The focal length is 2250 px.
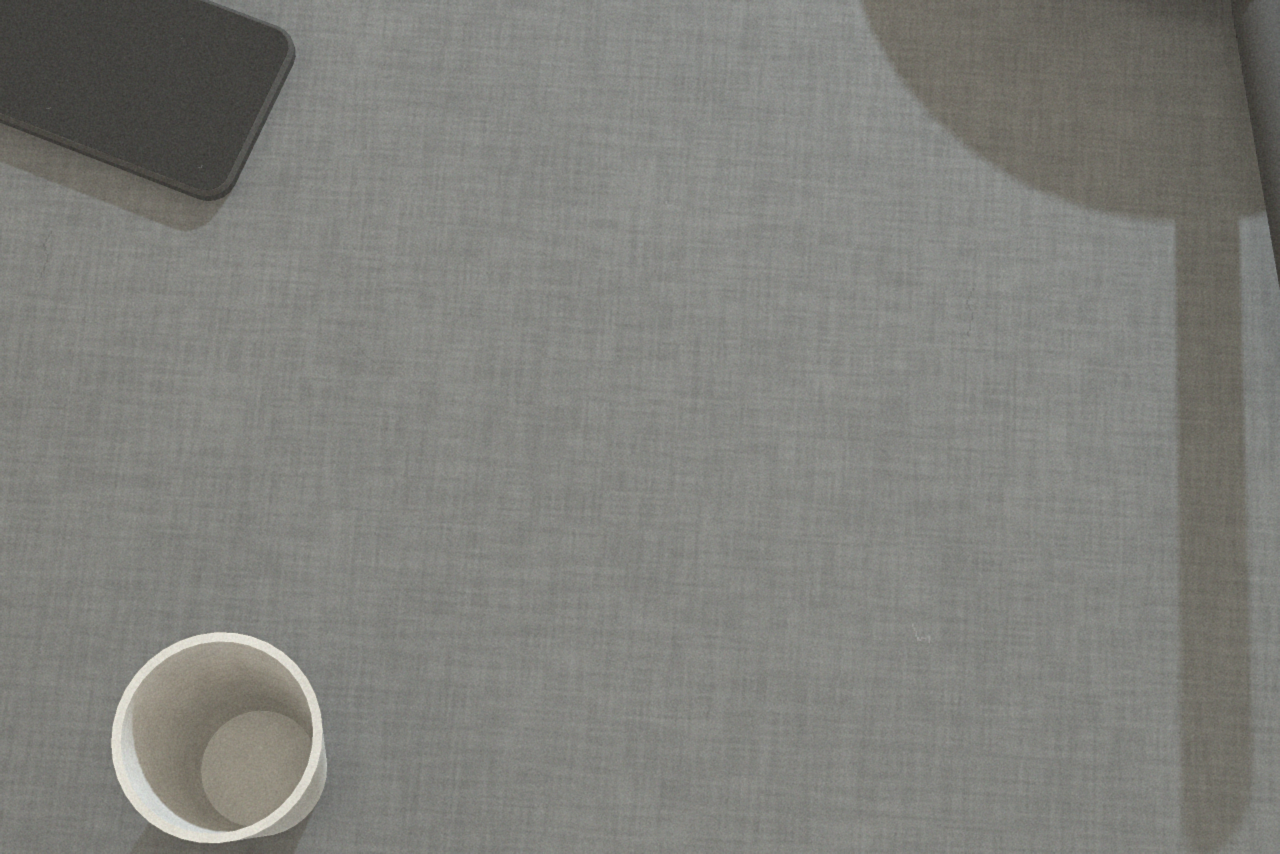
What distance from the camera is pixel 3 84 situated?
878 millimetres

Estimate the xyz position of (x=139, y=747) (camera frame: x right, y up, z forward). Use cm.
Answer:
(-16.6, -10.6, 74.6)

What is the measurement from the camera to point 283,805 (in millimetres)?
723

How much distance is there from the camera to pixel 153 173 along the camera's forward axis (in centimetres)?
86.8

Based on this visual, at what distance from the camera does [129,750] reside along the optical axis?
0.736 meters

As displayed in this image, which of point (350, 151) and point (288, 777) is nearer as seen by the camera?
point (288, 777)

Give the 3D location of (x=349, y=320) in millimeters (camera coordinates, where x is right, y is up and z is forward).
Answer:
(-111, 41, 861)

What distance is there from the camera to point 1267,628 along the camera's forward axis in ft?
2.720

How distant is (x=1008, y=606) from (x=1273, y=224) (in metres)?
0.168

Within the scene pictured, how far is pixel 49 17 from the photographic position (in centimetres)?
88.5

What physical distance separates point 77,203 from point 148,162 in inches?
1.28

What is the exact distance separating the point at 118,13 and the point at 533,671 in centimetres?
30.8

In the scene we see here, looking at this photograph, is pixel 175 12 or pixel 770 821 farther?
pixel 175 12

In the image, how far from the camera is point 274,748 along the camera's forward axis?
2.667 feet

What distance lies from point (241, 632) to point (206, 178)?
17.7cm

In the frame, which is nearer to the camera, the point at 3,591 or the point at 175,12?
the point at 3,591

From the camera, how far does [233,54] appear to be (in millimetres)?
881

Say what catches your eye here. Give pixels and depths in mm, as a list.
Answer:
- cup (220, 740): 814 mm
